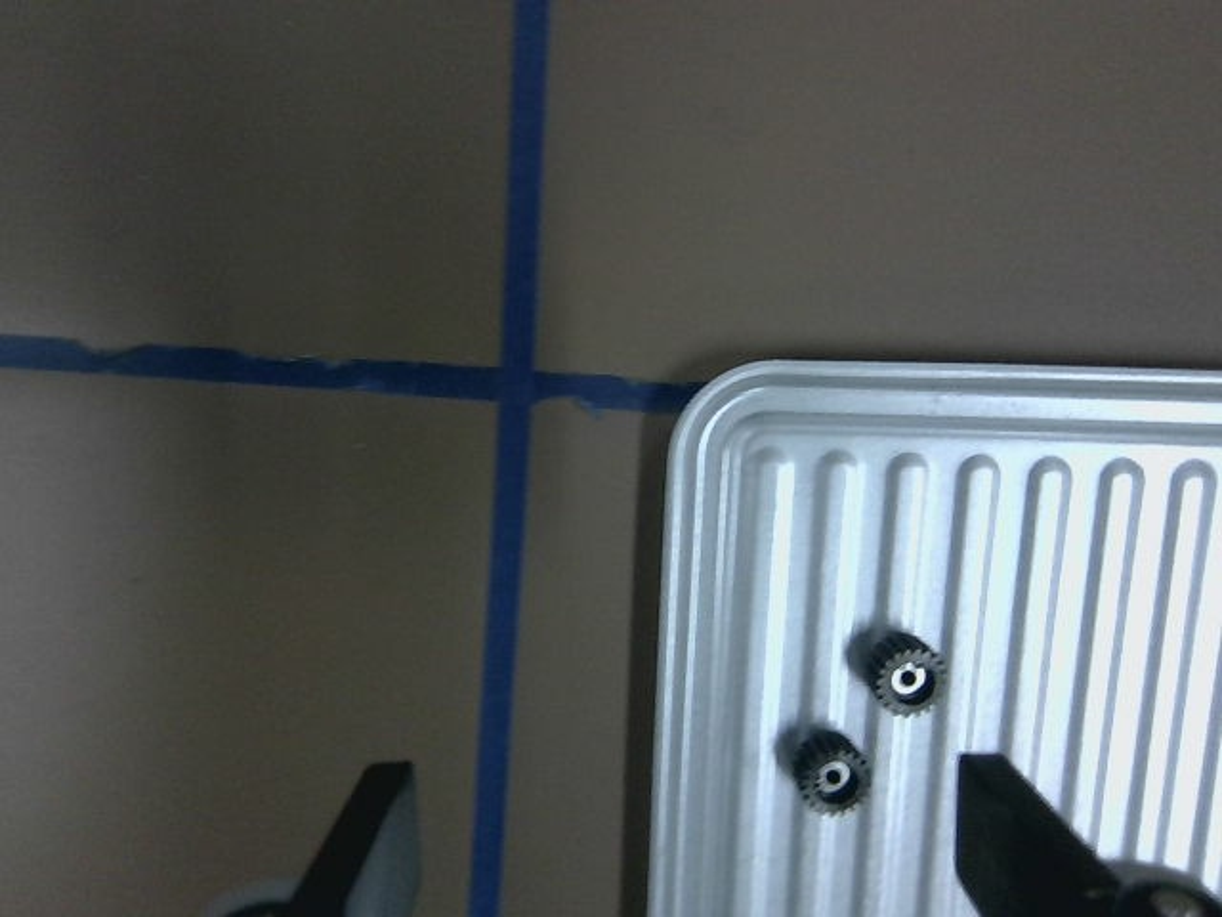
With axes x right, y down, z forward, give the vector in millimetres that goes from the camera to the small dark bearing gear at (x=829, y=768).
(63, 92, 263)

